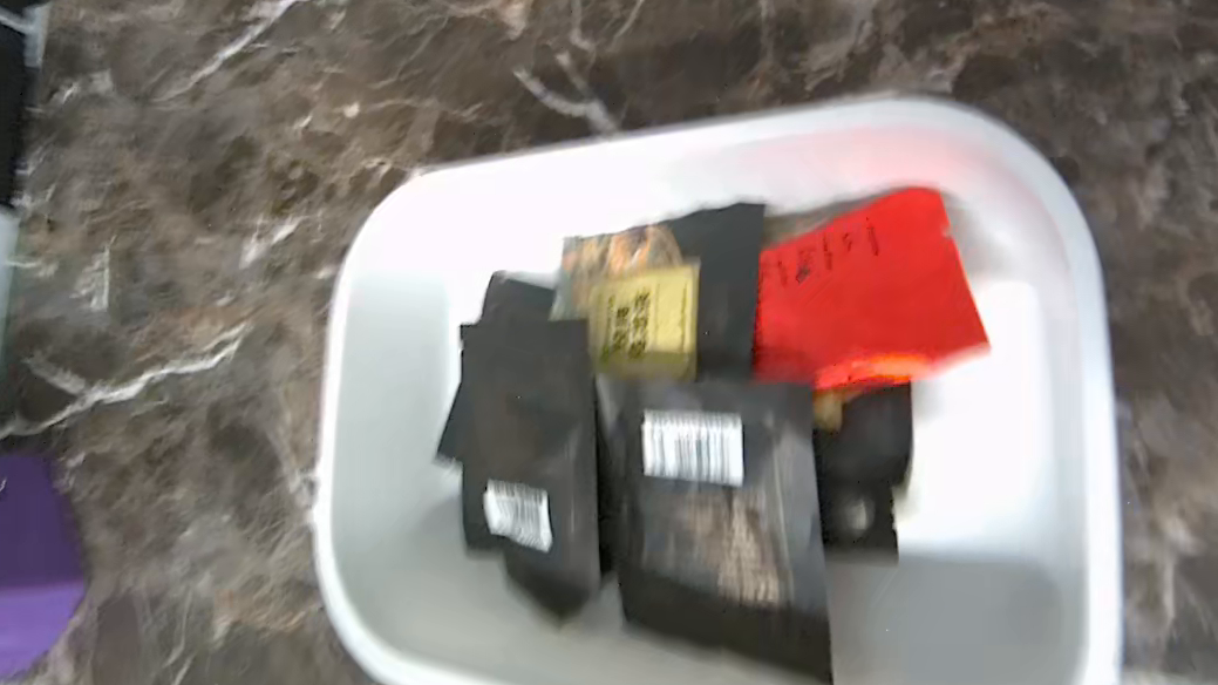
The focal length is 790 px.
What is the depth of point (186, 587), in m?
0.423
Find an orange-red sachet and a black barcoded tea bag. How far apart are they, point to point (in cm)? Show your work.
Orange-red sachet: at (864, 286), depth ≈ 23.4 cm
Black barcoded tea bag: at (707, 448), depth ≈ 24.3 cm
Difference in the image plane ≈ 6.5 cm
Depth difference = 24.3 - 23.4 = 0.9 cm
Straight-line distance = √(difference in the image plane² + depth difference²) = √(6.5² + 0.9²) = 6.6 cm
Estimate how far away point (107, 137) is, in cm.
53.1
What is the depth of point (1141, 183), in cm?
22.7
